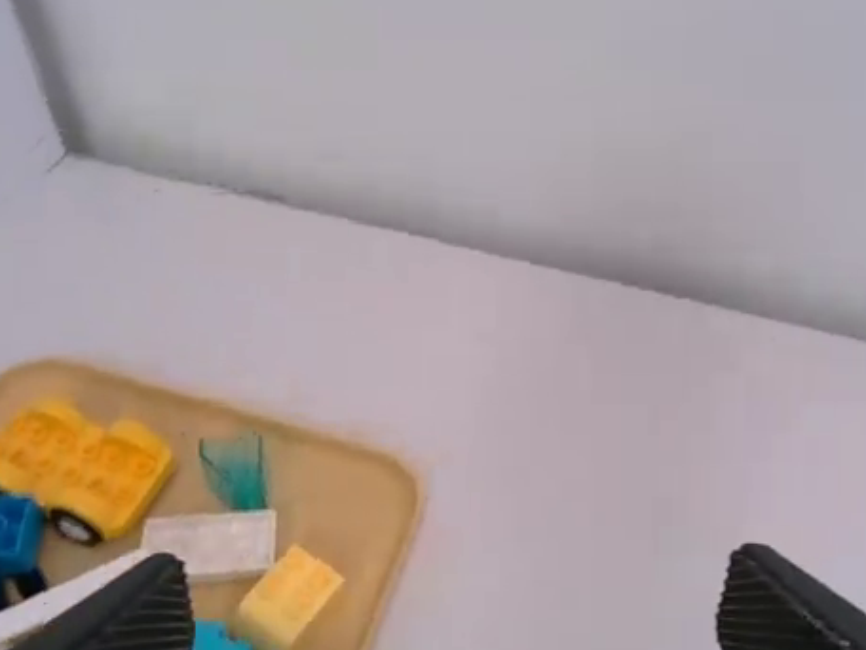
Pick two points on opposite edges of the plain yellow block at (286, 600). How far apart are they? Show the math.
True span ≈ 3.2 cm
Edge pixels: (261, 579), (311, 622)
Apparent span = √((311 − 261)² + (622 − 579)²) = 66 px
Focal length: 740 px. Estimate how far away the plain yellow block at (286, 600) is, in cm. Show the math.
Depth = focal length × true span / apparent span = 740 × 3.2 / 66 = 35.9 cm
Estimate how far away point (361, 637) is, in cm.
34.8
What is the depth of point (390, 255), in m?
0.550
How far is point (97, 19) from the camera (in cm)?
54.8
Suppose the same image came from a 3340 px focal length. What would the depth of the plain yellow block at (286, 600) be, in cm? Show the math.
Depth = focal length × true span / apparent span = 3340 × 3.2 / 66 = 161.9 cm
